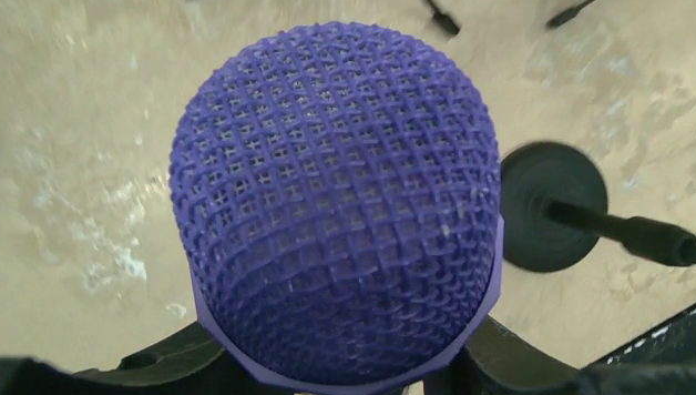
The range from the camera to pixel 692,23 is 0.386 m.
Taking depth into account, pixel 692,23 and pixel 94,231 are 0.509 m apart.
Pixel 636,59 is at a depth of 0.383 m.
Pixel 618,327 appears at a camera distance of 0.417 m.
From where the picture was taken, pixel 95,239 is about 0.345 m away.
